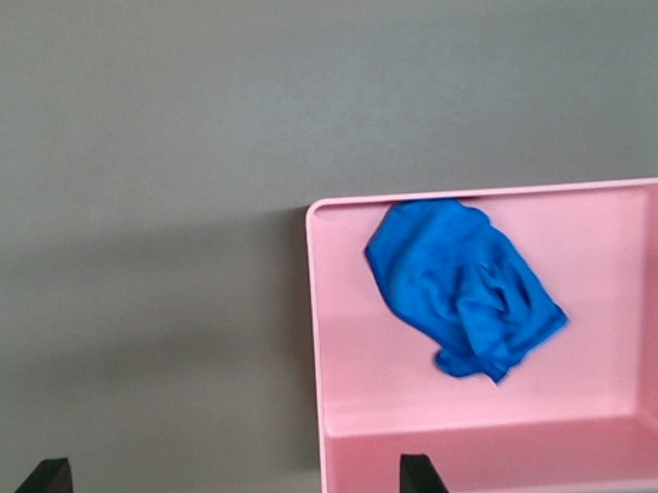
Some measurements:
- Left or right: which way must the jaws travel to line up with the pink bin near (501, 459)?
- Right
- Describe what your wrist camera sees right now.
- A pink, open-topped bin sits on a plain grey surface, with a crumpled blue cloth lying inside it. The bin runs off the right side of the view, and the dark tips of my gripper show at the bottom edge. Soft shadows fall on the grey surface to the left of the bin.
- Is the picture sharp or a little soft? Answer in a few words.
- A little soft and grainy
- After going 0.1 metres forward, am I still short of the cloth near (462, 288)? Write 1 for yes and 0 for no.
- 1
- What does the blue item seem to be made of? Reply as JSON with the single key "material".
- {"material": "fabric"}
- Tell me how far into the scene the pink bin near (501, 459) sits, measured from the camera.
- 0.473 metres
